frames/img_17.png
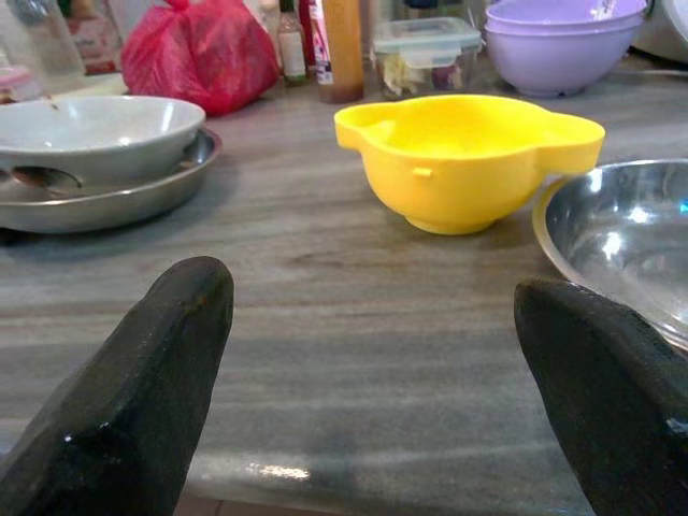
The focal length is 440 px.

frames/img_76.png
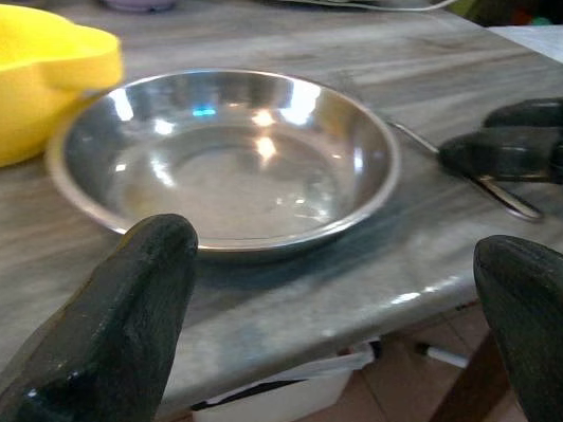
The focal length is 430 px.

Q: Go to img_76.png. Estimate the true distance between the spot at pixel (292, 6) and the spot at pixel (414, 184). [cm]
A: around 35.7 cm
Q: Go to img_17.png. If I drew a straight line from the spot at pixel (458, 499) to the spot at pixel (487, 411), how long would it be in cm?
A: around 3.3 cm
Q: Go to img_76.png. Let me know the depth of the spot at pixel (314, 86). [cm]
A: around 25.6 cm
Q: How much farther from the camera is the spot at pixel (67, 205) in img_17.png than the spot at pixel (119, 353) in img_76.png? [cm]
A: 17.5 cm
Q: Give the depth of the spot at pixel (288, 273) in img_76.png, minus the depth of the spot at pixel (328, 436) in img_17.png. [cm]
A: 3.3 cm
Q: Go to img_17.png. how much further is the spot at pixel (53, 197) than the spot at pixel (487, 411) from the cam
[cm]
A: around 11.3 cm
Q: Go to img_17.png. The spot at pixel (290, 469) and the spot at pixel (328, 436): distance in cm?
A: around 1.6 cm
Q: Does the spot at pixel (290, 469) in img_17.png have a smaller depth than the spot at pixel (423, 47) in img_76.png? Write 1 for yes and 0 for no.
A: 1
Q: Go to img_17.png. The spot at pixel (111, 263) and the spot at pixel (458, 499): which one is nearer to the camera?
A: the spot at pixel (458, 499)
